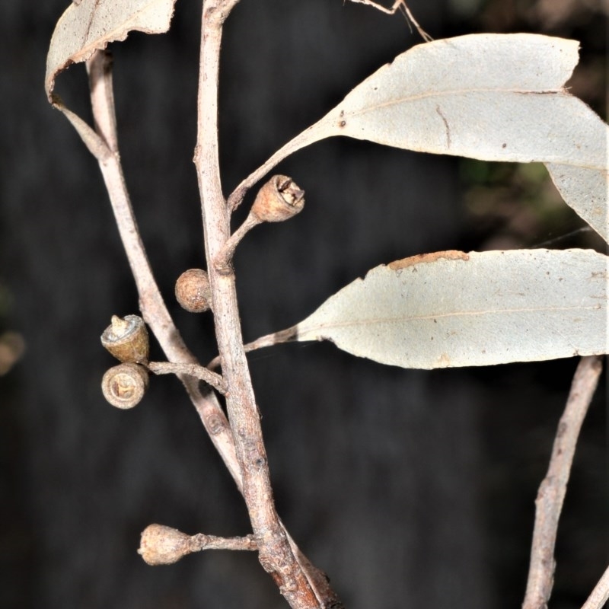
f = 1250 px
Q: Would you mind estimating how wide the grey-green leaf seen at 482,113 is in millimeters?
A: 17 mm
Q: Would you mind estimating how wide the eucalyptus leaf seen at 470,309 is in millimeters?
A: 16 mm
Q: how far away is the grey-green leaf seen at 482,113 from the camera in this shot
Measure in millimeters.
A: 170 mm
